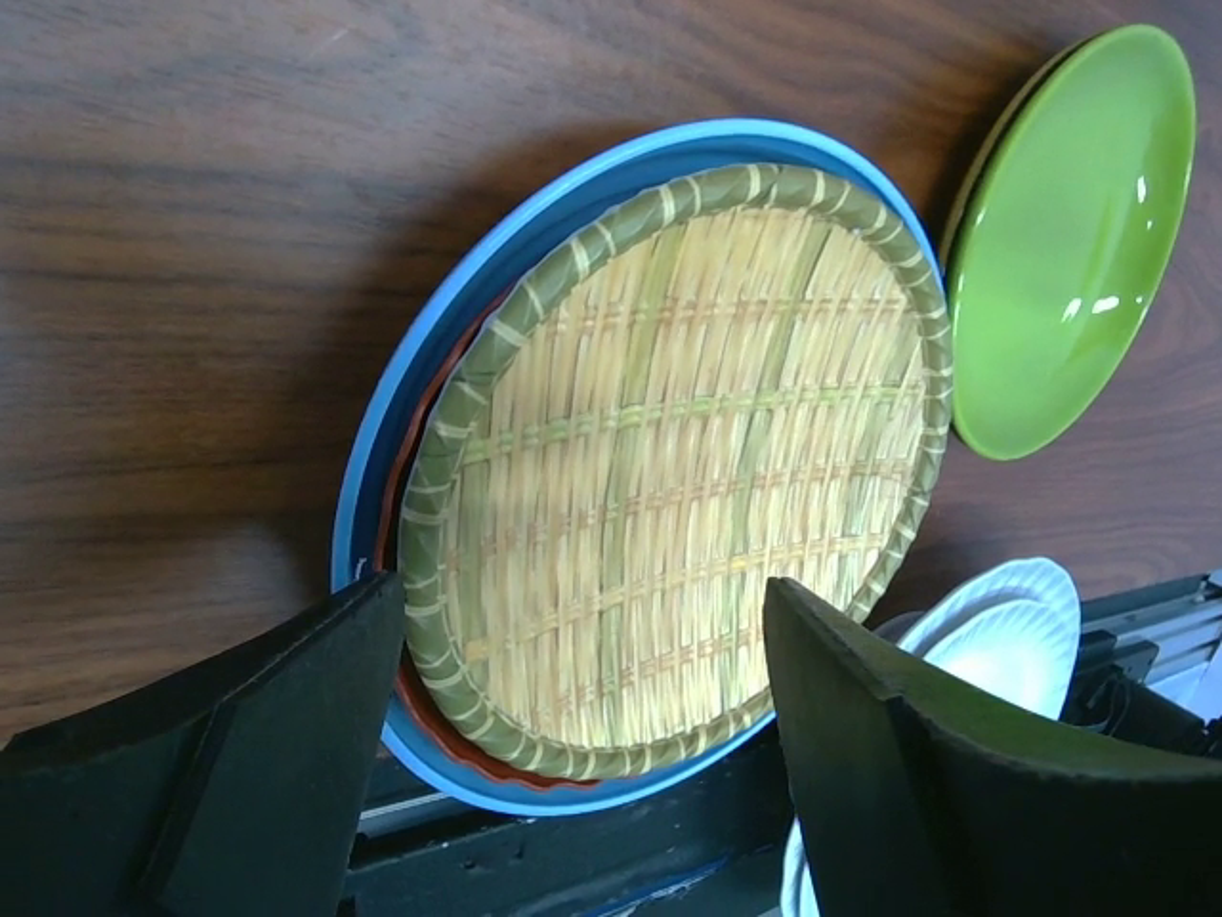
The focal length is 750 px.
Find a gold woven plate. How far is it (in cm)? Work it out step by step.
Pixel: (697, 411)
Edges: (437, 700), (910, 235)
Apparent size = sqrt((910 - 437)**2 + (700 - 235)**2) = 663 px
Physical size ~ 16.7 cm
Distance = focal length * physical size / apparent size = 750 * 16.7 / 663 = 18.9 cm
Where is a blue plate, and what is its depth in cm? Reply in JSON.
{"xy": [669, 153], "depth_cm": 15.6}
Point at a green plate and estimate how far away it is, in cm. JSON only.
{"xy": [1062, 243], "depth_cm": 28.5}
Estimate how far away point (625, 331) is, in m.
0.170
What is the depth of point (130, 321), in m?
0.138
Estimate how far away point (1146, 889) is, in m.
0.047
